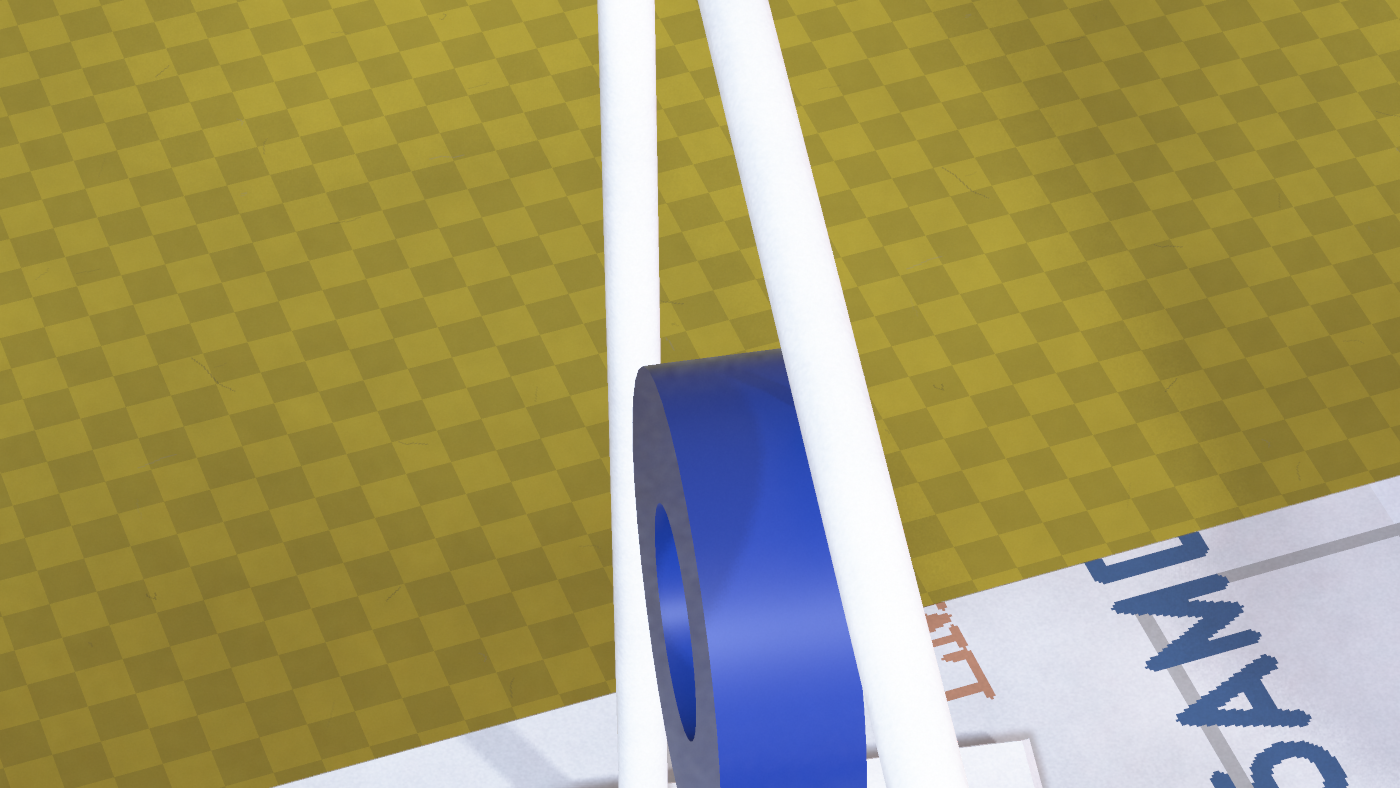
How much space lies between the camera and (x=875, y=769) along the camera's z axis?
984 mm

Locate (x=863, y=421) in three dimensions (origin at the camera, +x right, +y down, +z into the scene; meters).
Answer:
(0.020, 0.003, 0.612)

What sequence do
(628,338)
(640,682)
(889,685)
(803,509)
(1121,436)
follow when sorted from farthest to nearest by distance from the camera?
(1121,436), (640,682), (628,338), (803,509), (889,685)

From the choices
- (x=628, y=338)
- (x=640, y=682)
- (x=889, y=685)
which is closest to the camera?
(x=889, y=685)

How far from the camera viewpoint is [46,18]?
230.2 centimetres

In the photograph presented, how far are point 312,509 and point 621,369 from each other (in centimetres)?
121.1

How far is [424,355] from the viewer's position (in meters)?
2.14

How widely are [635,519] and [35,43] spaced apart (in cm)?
143.1

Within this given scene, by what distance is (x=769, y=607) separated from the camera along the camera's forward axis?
24.61 inches

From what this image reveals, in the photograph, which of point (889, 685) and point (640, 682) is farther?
point (640, 682)

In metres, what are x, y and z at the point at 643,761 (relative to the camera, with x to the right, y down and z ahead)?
(-0.011, 0.070, 0.949)

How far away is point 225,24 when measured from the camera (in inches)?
90.47

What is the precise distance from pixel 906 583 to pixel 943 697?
0.058 feet

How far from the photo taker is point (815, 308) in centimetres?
62.6

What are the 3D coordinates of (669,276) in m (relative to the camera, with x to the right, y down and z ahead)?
(-0.013, -0.052, 2.175)

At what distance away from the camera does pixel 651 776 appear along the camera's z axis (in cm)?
95.2

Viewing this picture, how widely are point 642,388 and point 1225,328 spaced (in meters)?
1.51

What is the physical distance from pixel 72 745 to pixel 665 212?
39.2 cm

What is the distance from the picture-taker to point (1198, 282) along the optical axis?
217.1cm

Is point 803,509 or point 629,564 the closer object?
point 803,509

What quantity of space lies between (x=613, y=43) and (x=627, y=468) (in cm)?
10.0

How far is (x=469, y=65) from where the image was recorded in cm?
227.6
